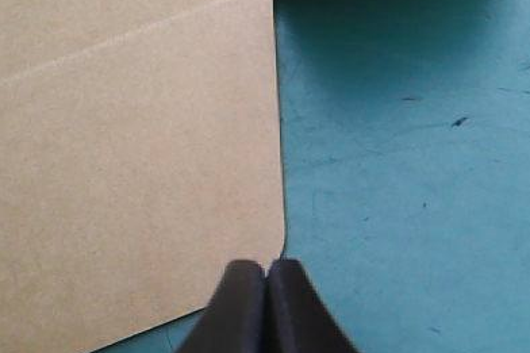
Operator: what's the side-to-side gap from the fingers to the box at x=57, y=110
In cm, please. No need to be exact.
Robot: left: 7 cm
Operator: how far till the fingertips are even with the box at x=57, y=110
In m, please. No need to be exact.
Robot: 0.12 m
